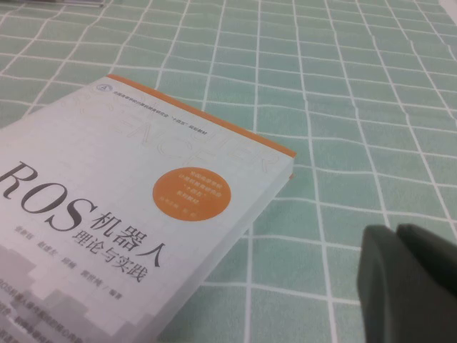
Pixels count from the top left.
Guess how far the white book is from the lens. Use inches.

That's 10.8 inches.

